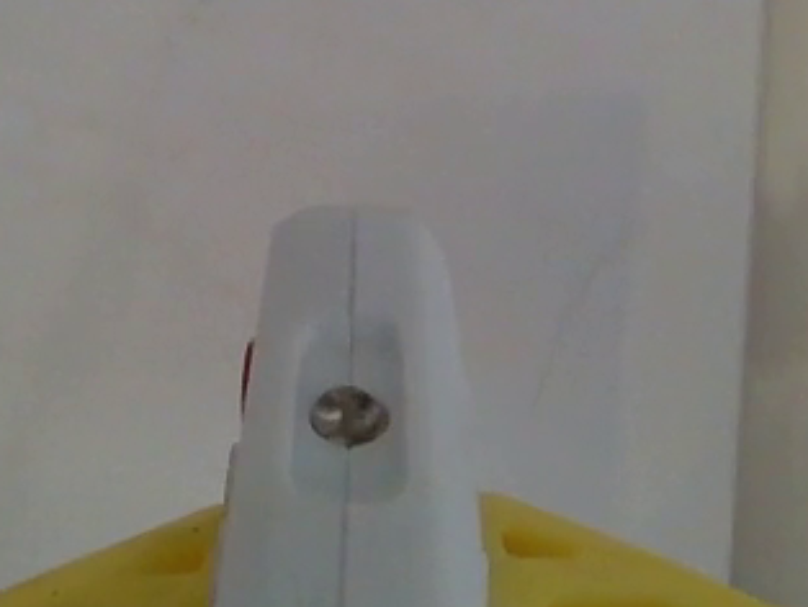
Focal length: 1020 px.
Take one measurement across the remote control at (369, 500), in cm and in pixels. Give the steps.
True span ≈ 1.7 cm
Edge pixels: (225, 500), (477, 500)
Span in pixels = 477 - 225 = 252 px
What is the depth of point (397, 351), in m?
0.076
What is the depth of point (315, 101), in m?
0.351
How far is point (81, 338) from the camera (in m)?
0.274
